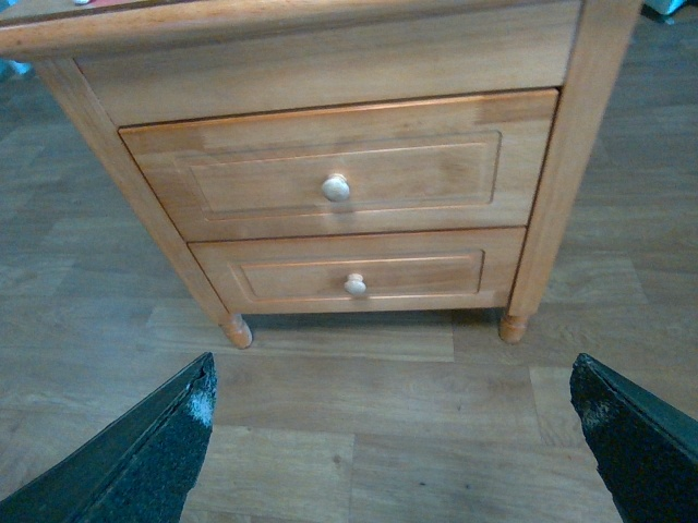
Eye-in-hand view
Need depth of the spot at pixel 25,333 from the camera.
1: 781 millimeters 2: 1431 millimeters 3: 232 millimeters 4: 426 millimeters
1
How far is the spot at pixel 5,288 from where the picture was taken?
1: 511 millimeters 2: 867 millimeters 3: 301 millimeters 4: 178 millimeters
2
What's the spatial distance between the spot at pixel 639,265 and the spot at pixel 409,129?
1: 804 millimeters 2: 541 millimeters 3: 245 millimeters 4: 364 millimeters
2
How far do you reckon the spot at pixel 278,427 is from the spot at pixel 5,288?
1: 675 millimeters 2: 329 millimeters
1
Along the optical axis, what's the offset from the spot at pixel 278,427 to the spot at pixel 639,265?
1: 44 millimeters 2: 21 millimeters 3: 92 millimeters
3
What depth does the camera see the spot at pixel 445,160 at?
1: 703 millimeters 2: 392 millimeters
2
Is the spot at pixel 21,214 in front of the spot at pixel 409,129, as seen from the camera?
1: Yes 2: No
2
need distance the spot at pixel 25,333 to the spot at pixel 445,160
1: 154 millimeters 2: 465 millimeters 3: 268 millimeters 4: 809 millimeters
4
